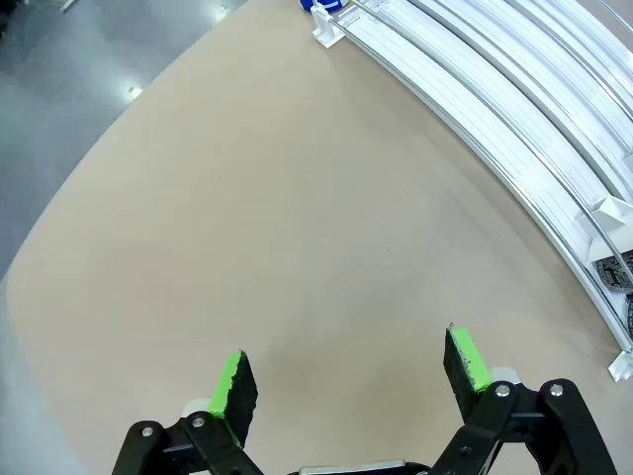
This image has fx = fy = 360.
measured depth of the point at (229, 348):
26.0 centimetres
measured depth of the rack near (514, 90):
23.2 centimetres
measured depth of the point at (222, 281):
26.8 centimetres
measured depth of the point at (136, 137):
30.3 centimetres
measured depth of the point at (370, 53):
26.2 centimetres
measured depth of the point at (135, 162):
29.9 centimetres
